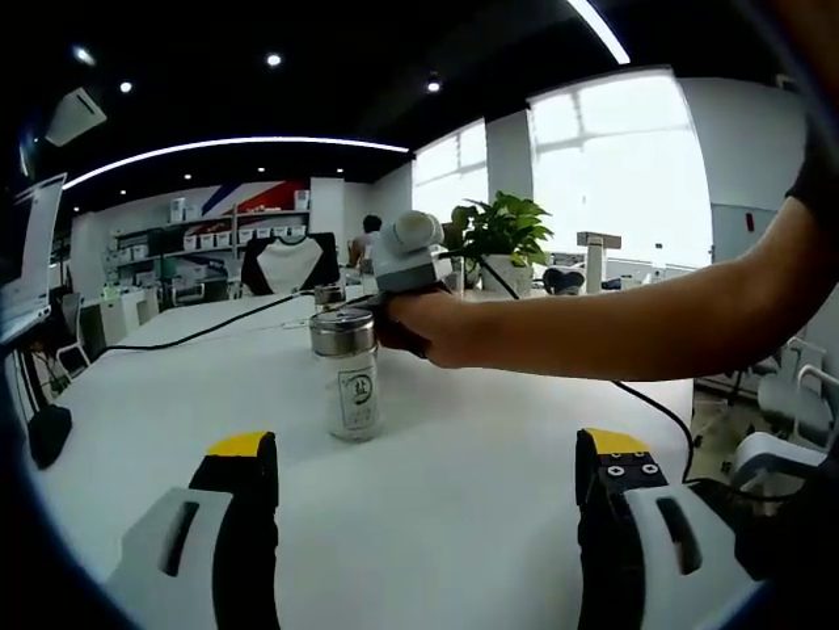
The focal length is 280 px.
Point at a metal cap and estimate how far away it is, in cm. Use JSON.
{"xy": [342, 331], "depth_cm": 16.3}
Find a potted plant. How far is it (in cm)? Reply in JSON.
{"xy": [502, 230], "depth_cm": 89.6}
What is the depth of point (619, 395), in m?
0.215
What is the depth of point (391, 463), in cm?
15.5
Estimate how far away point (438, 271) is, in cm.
26.4
